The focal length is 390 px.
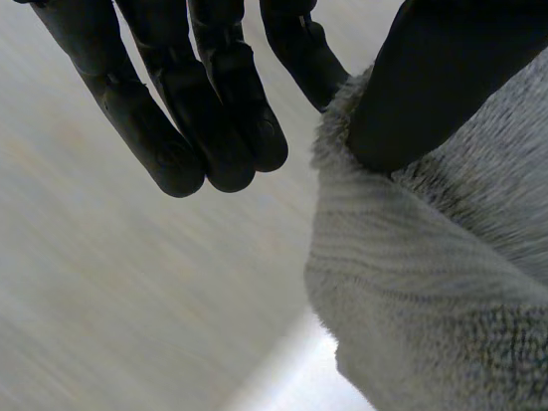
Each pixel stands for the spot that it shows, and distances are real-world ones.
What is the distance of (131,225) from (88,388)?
20.1 cm

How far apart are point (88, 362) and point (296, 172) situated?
0.359 m

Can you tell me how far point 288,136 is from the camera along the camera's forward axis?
553 millimetres

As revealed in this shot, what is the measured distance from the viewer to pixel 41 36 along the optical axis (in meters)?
0.446

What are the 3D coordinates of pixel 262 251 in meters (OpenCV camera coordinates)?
(-0.017, 0.063, 0.541)

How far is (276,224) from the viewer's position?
54.8 cm

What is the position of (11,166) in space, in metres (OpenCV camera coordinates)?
(-0.299, -0.044, 0.438)

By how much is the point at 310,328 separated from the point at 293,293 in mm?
60

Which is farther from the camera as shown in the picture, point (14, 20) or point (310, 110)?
point (310, 110)

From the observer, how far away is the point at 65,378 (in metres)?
0.460

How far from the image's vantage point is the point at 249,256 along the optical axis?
1.755ft

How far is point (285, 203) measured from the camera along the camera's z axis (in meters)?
0.552

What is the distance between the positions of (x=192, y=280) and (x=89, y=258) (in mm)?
128

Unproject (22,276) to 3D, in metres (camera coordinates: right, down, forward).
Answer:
(-0.288, 0.081, 0.444)

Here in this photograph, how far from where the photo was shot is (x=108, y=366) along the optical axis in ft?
1.562

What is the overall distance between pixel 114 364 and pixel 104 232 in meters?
0.163

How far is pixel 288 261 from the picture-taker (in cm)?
55.5

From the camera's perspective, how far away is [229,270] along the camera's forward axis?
52.6cm

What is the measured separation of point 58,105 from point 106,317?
0.260 metres

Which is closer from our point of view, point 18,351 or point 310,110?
point 18,351
